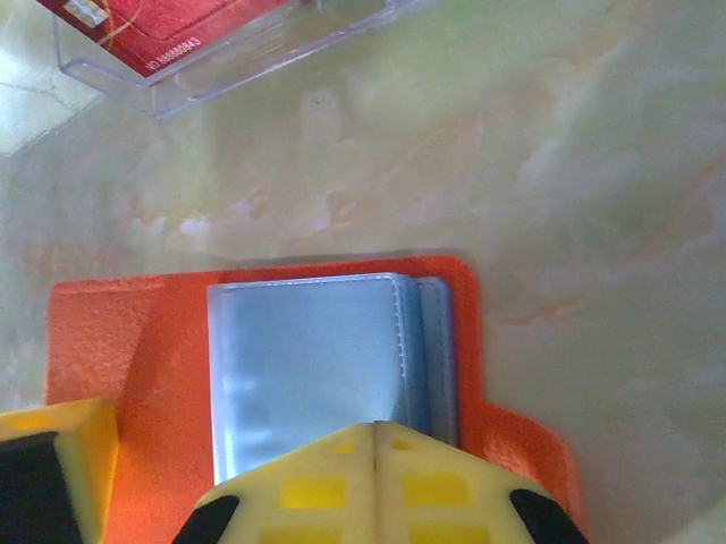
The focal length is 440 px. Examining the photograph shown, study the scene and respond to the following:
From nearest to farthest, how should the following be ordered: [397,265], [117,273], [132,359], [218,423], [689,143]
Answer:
[689,143], [397,265], [218,423], [132,359], [117,273]

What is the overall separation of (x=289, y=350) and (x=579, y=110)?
0.08 m

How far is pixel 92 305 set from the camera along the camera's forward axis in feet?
0.51

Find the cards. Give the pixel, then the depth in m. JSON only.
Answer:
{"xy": [137, 23], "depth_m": 0.127}

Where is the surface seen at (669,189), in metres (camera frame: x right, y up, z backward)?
(0.050, 0.014, -0.072)

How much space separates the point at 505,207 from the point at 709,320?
0.126 ft

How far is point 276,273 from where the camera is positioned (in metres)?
0.12

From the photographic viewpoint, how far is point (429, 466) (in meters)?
0.07

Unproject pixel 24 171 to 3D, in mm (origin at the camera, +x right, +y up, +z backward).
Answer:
(-175, 52, -224)

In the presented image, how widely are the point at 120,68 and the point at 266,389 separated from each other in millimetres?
143

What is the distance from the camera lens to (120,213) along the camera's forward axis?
17.0 cm

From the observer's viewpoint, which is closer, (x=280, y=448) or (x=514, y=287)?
(x=514, y=287)

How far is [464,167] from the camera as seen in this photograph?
92 millimetres

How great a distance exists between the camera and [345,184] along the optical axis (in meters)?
0.11

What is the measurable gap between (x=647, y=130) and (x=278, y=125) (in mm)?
88

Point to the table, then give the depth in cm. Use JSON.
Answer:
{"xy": [590, 170], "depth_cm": 7.9}

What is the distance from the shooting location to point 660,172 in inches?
2.87

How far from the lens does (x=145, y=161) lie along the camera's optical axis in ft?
0.53

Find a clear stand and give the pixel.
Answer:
(273, 58)

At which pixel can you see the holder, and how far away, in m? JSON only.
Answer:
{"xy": [126, 341], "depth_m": 0.145}

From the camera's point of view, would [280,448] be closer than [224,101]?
Yes
